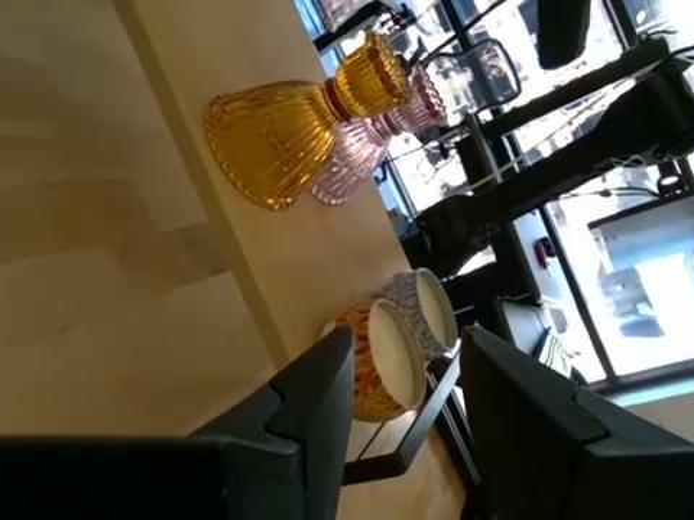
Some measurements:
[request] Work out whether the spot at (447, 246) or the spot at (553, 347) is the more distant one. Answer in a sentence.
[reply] Of the spot at (447, 246) and the spot at (553, 347), the one sitting further away is the spot at (553, 347).
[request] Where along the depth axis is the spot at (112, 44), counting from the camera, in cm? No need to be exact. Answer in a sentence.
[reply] By my estimate, the spot at (112, 44) is 41 centimetres from the camera.
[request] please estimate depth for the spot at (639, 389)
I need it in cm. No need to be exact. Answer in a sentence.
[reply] Relative to the camera, the spot at (639, 389) sits at a depth of 307 centimetres.
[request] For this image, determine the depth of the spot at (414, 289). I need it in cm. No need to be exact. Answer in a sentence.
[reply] In this image, the depth of the spot at (414, 289) is roughly 29 centimetres.
